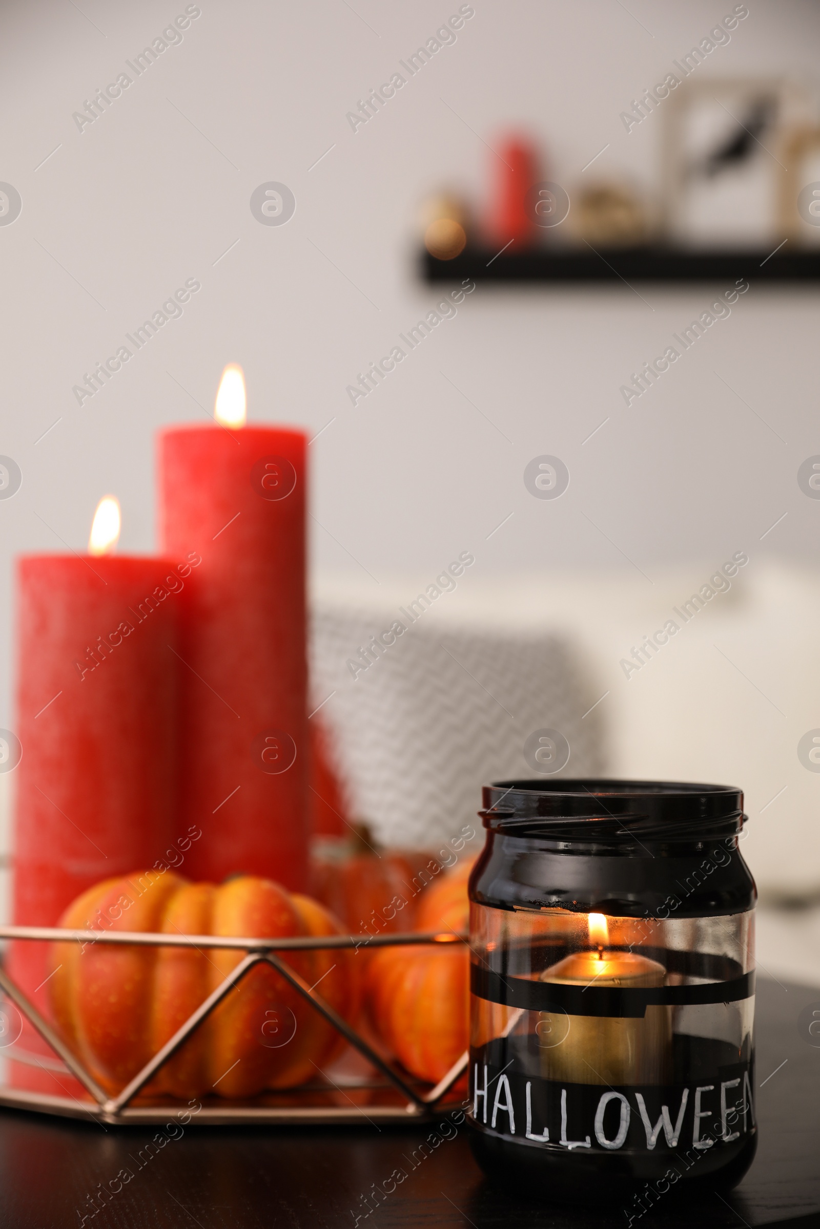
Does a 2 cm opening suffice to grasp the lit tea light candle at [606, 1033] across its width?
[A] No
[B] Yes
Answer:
A
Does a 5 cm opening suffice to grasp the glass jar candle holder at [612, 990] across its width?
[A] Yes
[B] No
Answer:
B
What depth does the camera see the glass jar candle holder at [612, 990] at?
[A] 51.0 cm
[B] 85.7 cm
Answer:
A
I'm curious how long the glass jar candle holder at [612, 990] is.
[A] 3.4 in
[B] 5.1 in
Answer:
B
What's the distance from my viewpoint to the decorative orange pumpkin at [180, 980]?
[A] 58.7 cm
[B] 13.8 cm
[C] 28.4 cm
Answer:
A
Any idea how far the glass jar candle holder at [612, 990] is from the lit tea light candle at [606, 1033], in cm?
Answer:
1.3 cm
